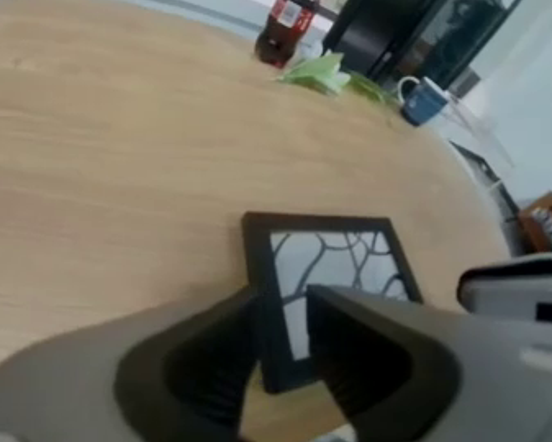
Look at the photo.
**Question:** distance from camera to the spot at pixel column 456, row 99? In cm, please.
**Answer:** 119.1 cm

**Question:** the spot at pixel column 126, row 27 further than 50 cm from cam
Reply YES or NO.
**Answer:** NO

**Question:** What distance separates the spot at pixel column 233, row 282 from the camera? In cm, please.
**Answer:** 15.2 cm

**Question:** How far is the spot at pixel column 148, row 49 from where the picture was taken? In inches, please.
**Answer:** 8.3 in

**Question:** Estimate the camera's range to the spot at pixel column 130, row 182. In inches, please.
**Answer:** 5.8 in

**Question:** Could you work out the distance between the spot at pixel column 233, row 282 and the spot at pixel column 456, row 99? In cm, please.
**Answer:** 171.3 cm

